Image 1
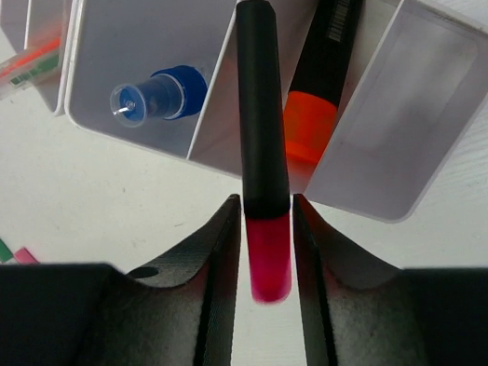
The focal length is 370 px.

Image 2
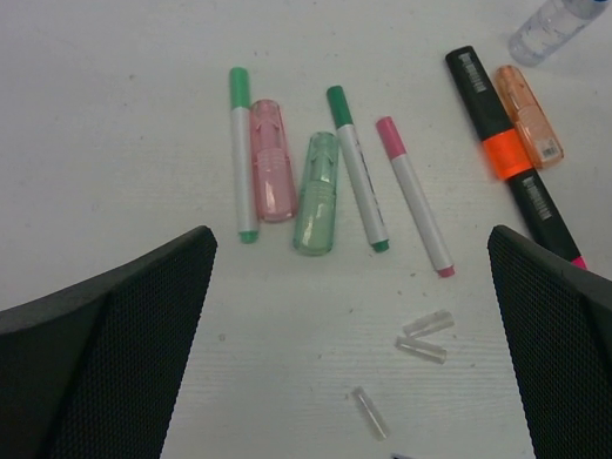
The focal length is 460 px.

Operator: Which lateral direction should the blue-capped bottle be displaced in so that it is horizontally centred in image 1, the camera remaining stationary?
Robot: Right.
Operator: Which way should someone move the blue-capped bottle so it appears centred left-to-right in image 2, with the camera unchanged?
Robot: Left.
